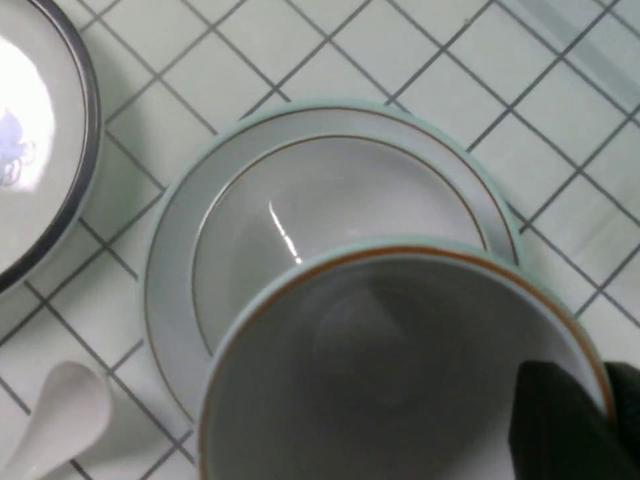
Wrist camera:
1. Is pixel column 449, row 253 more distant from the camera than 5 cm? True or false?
true
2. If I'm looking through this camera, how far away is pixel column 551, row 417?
8.9 cm
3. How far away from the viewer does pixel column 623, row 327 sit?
29.7 cm
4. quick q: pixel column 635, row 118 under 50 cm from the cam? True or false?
true
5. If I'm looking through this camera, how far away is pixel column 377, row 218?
28.8 cm
